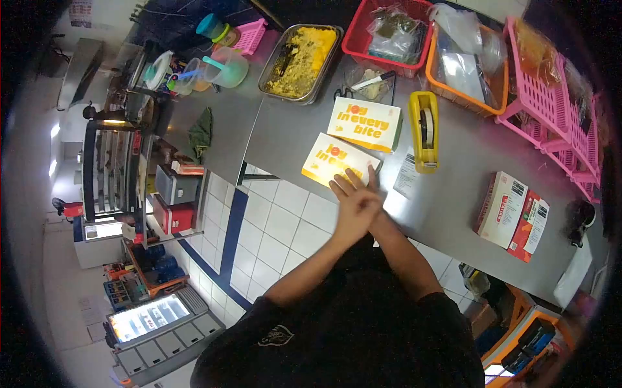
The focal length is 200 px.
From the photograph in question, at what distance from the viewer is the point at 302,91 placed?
0.564 m

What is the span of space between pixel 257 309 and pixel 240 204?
163.1 centimetres

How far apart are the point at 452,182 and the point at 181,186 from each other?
221.7 cm

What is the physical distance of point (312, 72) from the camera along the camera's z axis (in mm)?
555

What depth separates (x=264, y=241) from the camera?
5.740ft

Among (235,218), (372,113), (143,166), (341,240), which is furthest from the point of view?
(235,218)

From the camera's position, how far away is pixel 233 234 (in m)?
1.936

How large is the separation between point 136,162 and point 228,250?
1338 millimetres

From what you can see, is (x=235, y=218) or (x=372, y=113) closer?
(x=372, y=113)

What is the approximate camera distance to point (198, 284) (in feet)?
7.802

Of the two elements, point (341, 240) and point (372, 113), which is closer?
point (341, 240)

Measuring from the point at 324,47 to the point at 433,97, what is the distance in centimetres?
34.1

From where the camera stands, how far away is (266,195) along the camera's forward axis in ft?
5.558

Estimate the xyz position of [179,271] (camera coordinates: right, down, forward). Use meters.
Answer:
(-2.226, 1.336, 2.631)

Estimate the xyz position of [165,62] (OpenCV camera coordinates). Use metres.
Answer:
(-0.826, -0.736, 0.707)

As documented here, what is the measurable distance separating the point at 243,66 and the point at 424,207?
825 mm

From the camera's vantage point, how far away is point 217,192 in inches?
75.30

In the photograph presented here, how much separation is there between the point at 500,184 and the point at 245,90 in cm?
96.8

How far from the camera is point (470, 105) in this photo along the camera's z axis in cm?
34.7

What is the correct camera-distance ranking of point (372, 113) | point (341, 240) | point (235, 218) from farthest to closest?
1. point (235, 218)
2. point (372, 113)
3. point (341, 240)

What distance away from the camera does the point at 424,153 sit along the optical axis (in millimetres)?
408

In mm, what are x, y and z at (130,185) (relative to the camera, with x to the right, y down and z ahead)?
(-1660, -64, 1256)
